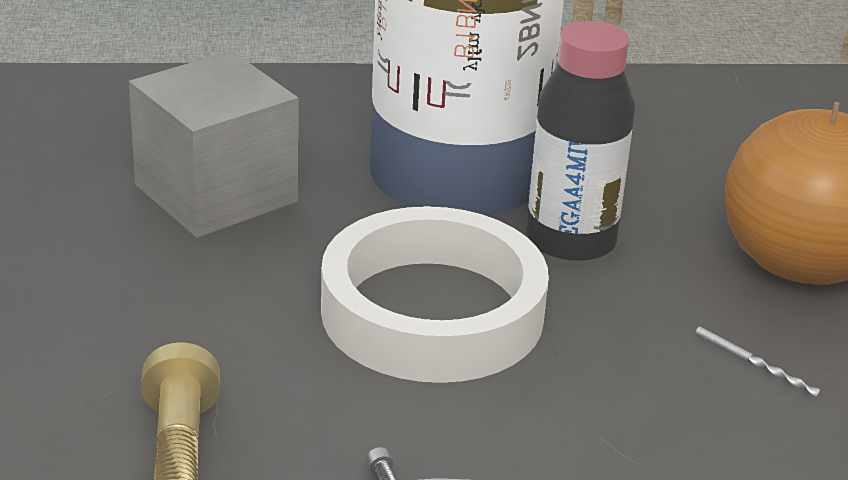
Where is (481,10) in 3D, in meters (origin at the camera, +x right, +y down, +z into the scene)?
(0.025, -0.101, 0.700)

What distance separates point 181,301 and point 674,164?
270mm

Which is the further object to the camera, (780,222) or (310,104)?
(310,104)

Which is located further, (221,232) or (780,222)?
(221,232)

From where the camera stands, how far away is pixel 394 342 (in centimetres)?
64.6

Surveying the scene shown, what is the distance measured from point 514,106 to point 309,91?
0.535 feet

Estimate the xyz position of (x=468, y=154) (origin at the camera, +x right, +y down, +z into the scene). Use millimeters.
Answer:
(21, -40, 741)

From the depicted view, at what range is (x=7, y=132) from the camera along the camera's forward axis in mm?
806

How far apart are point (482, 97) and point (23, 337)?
229 mm

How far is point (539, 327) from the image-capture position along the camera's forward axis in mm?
677

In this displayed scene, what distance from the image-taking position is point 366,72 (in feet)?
2.885

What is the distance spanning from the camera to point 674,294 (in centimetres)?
71.5

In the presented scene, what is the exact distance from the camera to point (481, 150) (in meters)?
0.740

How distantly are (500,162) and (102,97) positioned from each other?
23.0 centimetres

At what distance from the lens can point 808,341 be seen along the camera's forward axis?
2.264 feet

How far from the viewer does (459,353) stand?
647mm

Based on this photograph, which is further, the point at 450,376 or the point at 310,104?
the point at 310,104
